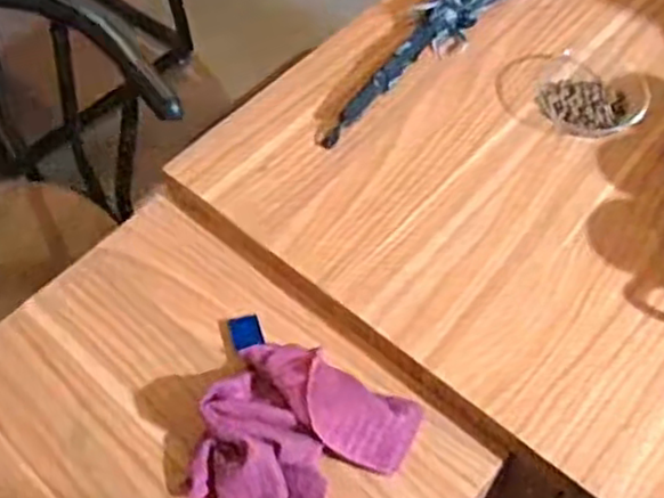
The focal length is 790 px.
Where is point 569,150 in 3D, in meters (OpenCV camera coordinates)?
(0.220, -0.092, 0.734)

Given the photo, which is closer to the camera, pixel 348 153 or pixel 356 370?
pixel 356 370

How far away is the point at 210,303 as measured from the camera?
0.695 metres

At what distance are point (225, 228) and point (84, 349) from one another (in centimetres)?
16.1

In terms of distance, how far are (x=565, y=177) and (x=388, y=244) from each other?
17.5 centimetres

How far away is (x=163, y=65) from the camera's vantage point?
208.7cm

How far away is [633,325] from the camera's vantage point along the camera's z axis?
63.0 cm

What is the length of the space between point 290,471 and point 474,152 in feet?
1.116

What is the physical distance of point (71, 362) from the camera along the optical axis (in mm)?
664

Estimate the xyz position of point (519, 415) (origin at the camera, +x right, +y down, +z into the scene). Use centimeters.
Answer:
(13.8, 12.2, 59.3)

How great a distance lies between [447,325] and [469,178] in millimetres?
158

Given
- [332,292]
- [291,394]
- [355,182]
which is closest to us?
[291,394]

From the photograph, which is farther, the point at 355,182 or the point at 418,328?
the point at 355,182

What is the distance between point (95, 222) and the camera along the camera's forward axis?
40.21 inches

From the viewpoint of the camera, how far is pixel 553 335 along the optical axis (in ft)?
2.054

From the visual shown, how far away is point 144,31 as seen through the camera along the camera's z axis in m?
2.092

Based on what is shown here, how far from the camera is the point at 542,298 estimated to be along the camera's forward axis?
0.644 m

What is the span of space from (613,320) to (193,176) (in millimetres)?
385

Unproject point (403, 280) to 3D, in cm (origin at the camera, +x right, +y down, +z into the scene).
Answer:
(5.9, 2.6, 66.7)

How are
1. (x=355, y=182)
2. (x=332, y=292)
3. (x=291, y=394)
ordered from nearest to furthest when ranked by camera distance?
(x=291, y=394), (x=332, y=292), (x=355, y=182)

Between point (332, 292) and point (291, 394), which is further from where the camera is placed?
point (332, 292)

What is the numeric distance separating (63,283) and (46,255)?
0.305 metres

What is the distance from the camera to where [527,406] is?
597 mm
